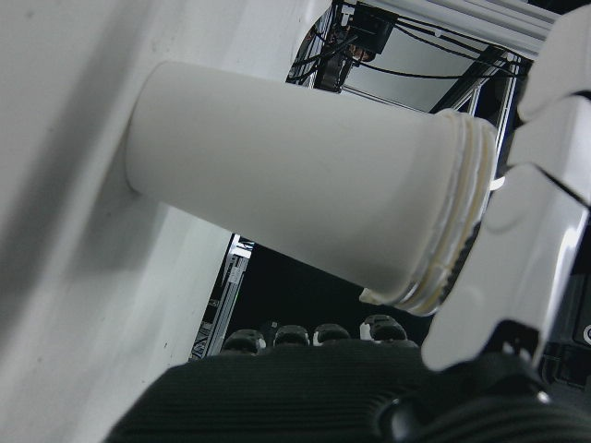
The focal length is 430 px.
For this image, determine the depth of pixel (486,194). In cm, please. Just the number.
12.7
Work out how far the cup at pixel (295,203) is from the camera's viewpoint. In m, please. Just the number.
0.136
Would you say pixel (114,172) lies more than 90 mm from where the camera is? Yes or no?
Yes.
